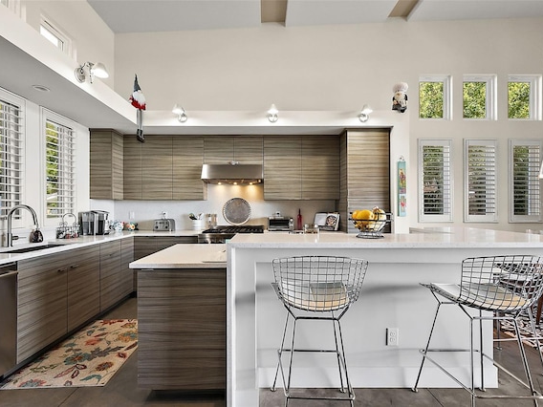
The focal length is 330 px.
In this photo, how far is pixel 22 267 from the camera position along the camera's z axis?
8.02 feet

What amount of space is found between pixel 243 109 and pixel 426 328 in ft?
13.1

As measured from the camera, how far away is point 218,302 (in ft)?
6.99

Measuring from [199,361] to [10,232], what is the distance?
215 cm

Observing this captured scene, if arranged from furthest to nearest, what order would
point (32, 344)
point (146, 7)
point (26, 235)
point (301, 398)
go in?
point (146, 7), point (26, 235), point (32, 344), point (301, 398)

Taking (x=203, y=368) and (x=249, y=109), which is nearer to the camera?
(x=203, y=368)

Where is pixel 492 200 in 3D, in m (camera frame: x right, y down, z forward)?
(3.45, -0.05, 5.27)

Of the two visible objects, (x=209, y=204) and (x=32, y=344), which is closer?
(x=32, y=344)

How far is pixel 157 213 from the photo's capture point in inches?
204

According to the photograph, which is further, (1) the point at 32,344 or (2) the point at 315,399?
(1) the point at 32,344

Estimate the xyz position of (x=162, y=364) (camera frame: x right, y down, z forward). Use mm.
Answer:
(-692, 1026, 2100)

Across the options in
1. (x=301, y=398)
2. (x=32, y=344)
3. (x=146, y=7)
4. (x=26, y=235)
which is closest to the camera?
(x=301, y=398)

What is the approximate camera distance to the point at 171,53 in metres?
5.17

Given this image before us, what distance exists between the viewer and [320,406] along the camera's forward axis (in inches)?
82.8

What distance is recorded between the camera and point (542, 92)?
5336mm

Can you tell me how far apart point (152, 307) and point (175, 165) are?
310 cm

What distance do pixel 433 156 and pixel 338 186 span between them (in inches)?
66.4

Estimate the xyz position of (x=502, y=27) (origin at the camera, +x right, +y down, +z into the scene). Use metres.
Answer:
(3.63, -2.78, 5.31)

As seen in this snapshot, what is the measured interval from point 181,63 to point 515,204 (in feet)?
18.7

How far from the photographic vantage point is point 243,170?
15.7 feet

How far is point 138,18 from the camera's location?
4.79m

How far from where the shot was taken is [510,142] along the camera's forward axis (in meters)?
5.29

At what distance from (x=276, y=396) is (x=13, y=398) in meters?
1.74
